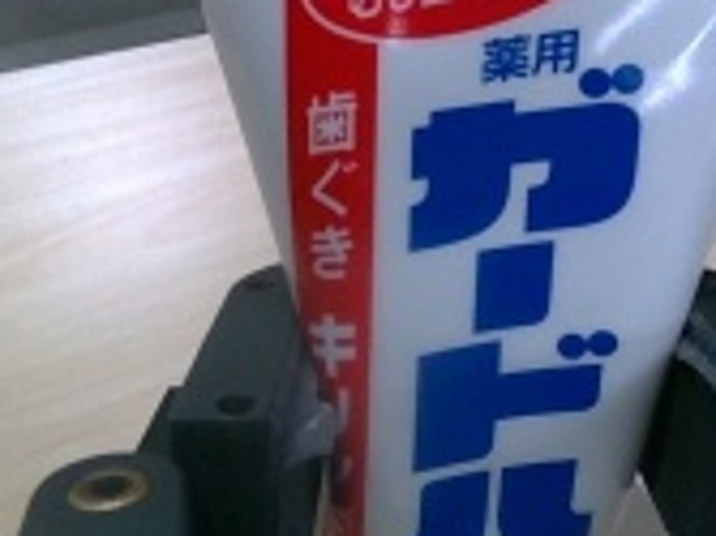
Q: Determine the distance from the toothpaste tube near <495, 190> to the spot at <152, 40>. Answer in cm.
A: About 166.7 cm, straight-line.
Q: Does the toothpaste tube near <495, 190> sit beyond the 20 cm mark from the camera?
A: no
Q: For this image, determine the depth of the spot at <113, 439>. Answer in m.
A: Close to 0.242 m.
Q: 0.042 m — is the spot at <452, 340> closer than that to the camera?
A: no
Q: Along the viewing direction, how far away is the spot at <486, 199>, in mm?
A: About 74 mm from the camera.
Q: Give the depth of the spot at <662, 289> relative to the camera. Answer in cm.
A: Roughly 8.0 cm from the viewpoint.
